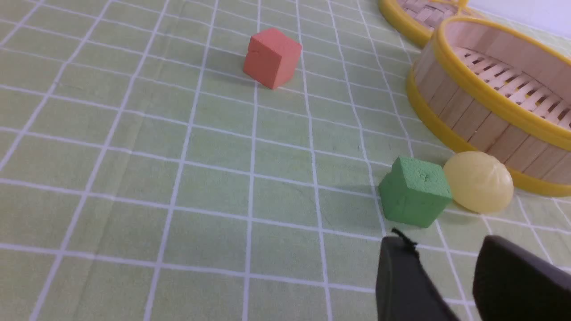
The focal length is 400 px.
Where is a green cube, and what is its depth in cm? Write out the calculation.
Position in the image: (415, 191)
Endpoints: (379, 184), (452, 200)
Span in pixels = √((452 − 379)² + (200 − 184)²) = 75 px
Actual span ≈ 5.2 cm
Distance from the camera = focal length × actual span ÷ span in pixels = 400 × 5.2 ÷ 75 = 27.7 cm
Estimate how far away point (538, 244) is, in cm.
31.6
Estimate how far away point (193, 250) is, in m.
0.218
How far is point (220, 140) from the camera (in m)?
0.287
